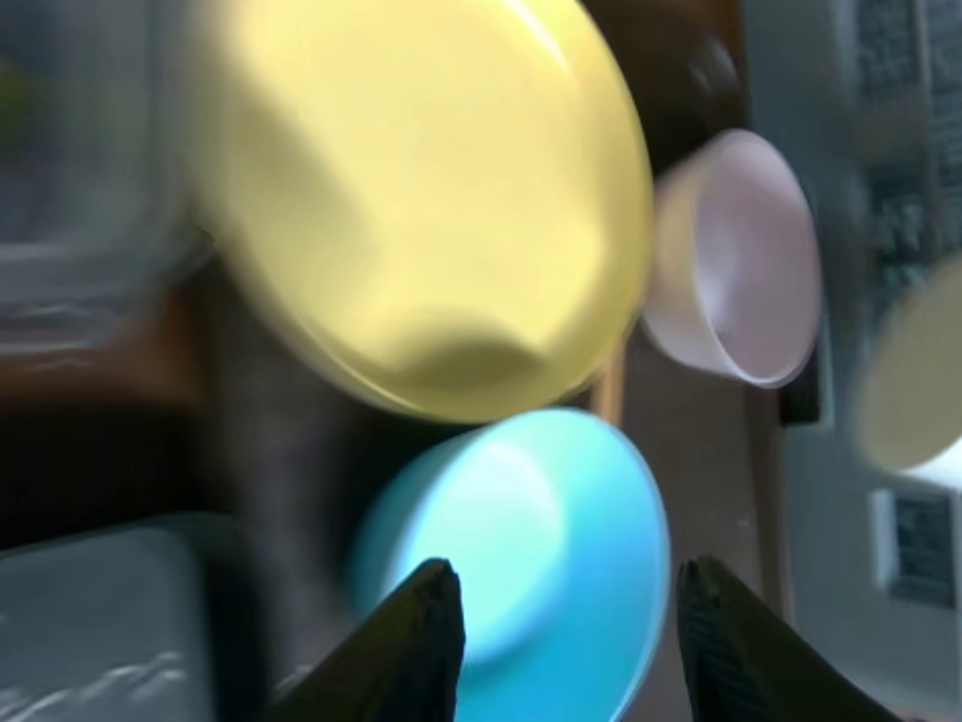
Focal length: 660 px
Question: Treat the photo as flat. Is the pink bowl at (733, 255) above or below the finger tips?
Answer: above

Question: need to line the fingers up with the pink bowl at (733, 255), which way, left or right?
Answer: right

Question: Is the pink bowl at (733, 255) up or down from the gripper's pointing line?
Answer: down

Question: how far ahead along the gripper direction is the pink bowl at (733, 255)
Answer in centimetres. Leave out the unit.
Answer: 28.8

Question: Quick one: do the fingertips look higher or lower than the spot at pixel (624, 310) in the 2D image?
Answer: lower

